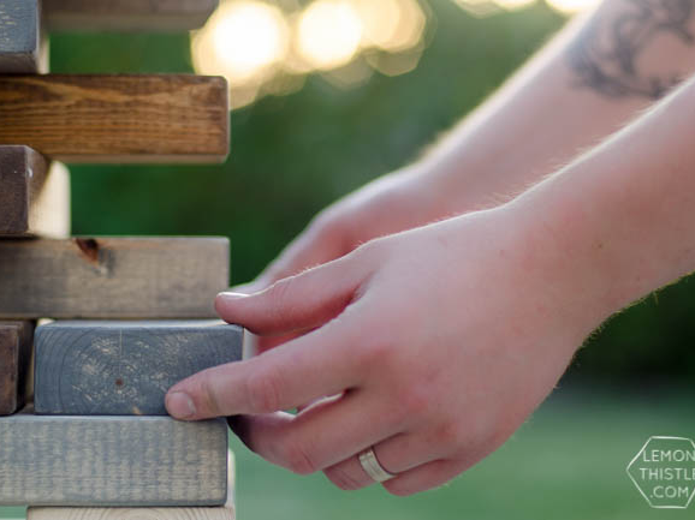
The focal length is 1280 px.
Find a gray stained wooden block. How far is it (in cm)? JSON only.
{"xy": [124, 362], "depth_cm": 53.6}
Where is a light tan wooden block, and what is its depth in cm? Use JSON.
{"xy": [128, 10], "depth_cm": 65.7}
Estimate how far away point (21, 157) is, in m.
0.530
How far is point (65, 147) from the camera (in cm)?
57.5
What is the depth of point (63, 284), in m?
0.578
